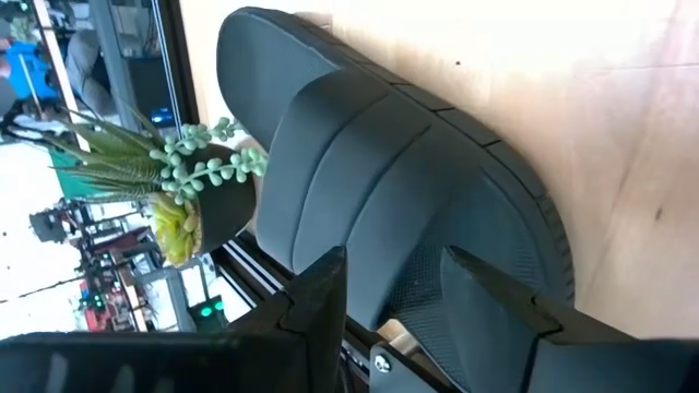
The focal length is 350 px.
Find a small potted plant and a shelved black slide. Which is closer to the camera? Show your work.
Small potted plant: pixel (186, 174), depth ≈ 27.9 cm
Shelved black slide: pixel (397, 181), depth ≈ 11.4 cm
Depths: 11.4 < 27.9
Answer: shelved black slide
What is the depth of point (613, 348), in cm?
3.7
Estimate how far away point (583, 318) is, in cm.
6.2
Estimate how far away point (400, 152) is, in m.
0.12
